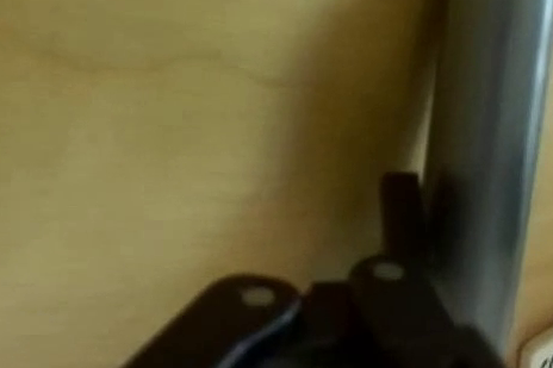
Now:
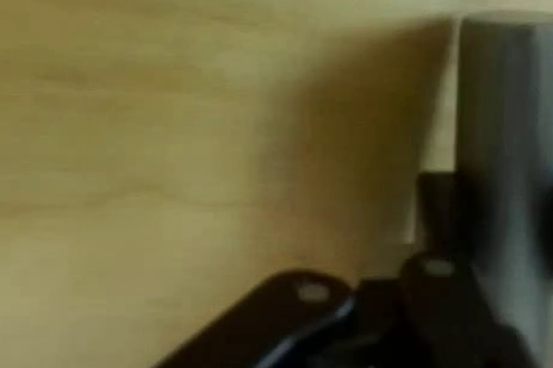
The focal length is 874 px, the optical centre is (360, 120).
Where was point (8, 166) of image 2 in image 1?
[81, 26]
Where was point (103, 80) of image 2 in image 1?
out of view
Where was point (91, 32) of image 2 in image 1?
out of view
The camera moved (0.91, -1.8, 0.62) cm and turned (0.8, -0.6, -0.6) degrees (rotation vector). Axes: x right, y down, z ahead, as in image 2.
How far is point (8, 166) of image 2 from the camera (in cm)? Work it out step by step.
In image 1: (81, 26)
Lens distortion: small
With the camera's turn undone = (81, 26) rotated by (-0.8, 0.6, 0.6) degrees = (92, 36)
Shift in y = 36 - 166 = -130 px
Pixels from centre = 36 - 120 = -84 px
Depth = (focal length * move down - pixels from centre * move ahead) / shift = (874 * (-1.8) - (-84) * 0.62) / (-130) = (-1573.2 - (-52.08)) / (-130) = -1521.12 / (-130) = 11.7 cm
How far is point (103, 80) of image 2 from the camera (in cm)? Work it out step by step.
In image 1: out of view, so can't triangulate
Depth by eye ≈ 12.2 cm
